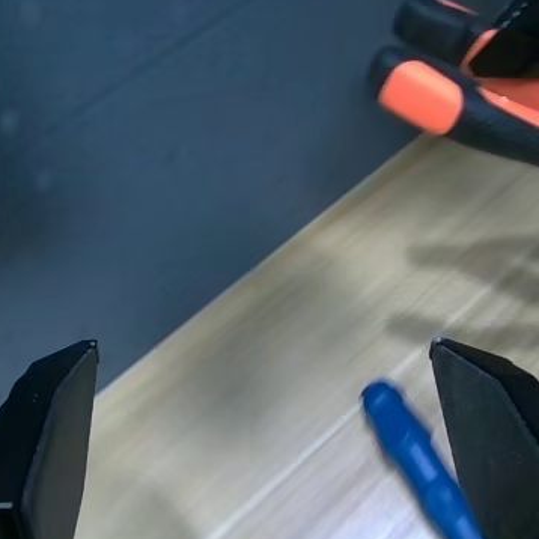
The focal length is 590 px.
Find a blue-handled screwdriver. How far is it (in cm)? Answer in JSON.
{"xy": [402, 434], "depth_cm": 25.6}
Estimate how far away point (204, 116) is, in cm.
26.6
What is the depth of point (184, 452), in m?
0.295
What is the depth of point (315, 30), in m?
0.280
